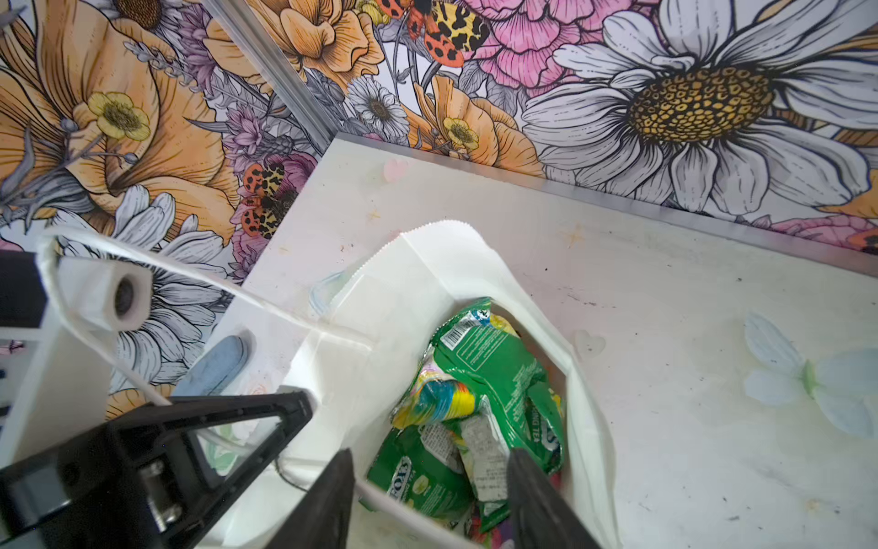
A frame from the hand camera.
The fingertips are twelve inches off the tabletop.
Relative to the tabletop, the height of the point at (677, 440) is zero inches.
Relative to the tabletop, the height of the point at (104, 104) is eleven inches.
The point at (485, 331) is six inches above the tabletop.
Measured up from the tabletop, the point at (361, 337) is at nine inches.
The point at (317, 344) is ten inches above the tabletop.
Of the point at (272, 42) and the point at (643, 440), the point at (272, 42) is higher.
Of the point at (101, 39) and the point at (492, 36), the point at (492, 36) is lower.
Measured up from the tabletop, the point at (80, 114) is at eleven inches.
